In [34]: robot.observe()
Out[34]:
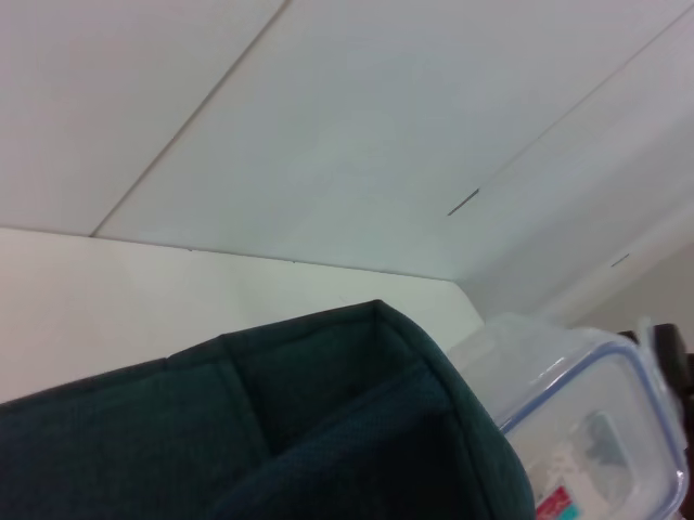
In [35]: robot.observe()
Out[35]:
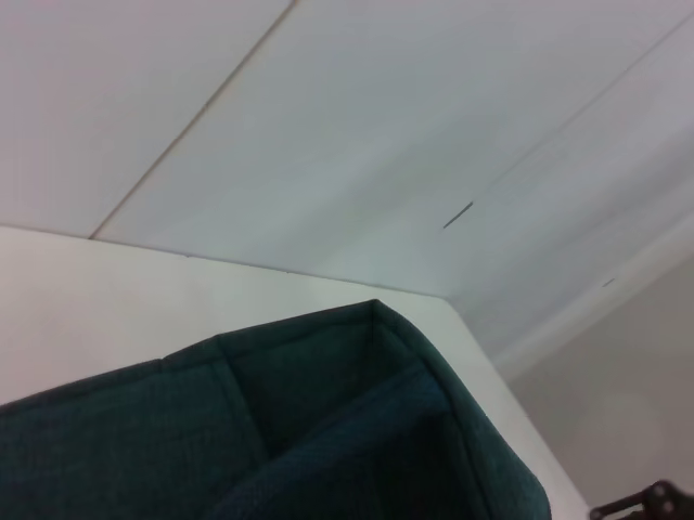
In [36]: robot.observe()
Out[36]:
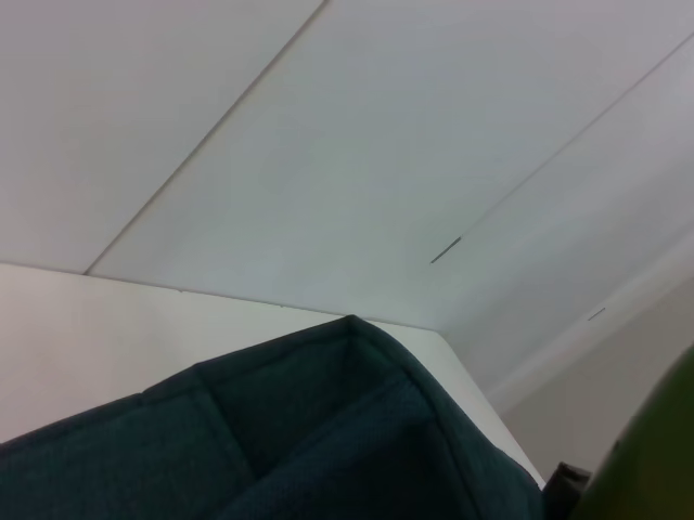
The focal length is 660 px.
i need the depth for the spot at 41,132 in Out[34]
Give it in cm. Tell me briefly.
35.2 centimetres, roughly.
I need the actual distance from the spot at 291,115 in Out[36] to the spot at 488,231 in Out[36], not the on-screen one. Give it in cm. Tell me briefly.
Around 36.0 centimetres, point to point.
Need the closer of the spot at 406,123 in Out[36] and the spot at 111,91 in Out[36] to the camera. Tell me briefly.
Should be the spot at 111,91 in Out[36].
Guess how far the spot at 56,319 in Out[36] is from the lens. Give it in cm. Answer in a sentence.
Its depth is about 40.9 centimetres.
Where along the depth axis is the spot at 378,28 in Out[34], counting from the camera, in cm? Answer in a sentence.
Its depth is about 40.3 centimetres.
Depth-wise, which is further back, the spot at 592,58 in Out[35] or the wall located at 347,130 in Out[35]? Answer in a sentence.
That would be the spot at 592,58 in Out[35].
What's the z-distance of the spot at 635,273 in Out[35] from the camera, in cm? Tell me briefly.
Roughly 130.1 centimetres from the viewpoint.
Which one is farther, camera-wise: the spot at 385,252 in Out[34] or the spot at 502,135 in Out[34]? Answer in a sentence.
The spot at 385,252 in Out[34] is farther.
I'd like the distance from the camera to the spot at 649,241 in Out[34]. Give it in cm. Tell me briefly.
122.8 centimetres, roughly.
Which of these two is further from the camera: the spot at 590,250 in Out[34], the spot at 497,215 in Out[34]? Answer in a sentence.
I think the spot at 590,250 in Out[34].
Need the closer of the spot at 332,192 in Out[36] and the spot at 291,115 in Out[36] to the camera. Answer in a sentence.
The spot at 291,115 in Out[36] is closest.
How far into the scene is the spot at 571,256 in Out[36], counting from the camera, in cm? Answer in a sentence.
I'd estimate 92.4 centimetres.
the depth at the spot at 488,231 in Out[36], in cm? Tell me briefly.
72.0 centimetres or so.
